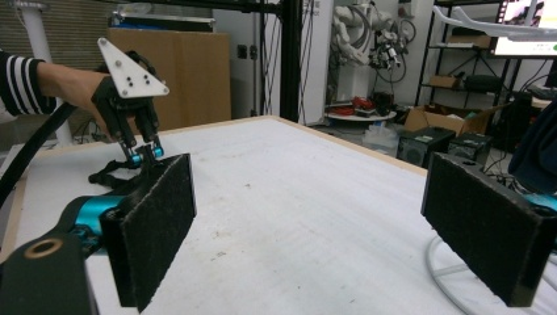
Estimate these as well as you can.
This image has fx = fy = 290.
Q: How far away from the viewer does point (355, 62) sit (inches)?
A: Approximately 112.3 in
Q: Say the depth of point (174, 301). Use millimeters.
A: Approximately 228 mm
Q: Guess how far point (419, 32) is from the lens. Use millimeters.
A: Approximately 3105 mm
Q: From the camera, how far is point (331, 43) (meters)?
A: Approximately 2.743 m
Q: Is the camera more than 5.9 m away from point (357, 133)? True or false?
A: False
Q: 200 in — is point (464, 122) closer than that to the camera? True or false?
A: True
